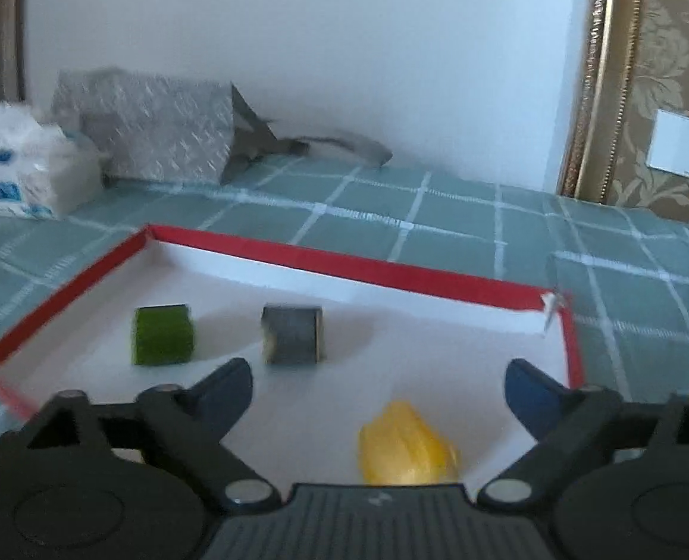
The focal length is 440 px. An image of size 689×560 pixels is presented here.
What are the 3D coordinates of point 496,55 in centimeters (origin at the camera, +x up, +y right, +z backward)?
(35.3, 23.5, -60.4)

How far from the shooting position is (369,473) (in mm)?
189

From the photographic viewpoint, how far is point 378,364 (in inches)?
10.28

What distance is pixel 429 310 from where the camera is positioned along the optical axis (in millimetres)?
296

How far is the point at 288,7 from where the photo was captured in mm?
650

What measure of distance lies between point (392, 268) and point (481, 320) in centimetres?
6.9

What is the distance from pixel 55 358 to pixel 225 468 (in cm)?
24.8

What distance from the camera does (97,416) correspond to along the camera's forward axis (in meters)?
0.078

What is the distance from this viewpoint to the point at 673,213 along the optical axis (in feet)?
1.812

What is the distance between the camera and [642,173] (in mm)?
541

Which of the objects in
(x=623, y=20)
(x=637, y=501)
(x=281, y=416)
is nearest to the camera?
(x=637, y=501)

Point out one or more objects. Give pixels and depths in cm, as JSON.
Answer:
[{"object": "box", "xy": [392, 269], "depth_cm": 29.9}]

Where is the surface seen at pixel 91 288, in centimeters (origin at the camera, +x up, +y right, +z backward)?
(-0.8, -18.2, -28.3)

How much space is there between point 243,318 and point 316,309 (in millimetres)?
61

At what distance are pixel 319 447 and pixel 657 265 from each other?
1.295 ft

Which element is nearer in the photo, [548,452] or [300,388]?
[548,452]

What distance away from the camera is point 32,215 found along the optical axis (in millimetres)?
411

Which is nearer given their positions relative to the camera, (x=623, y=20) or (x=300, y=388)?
(x=300, y=388)
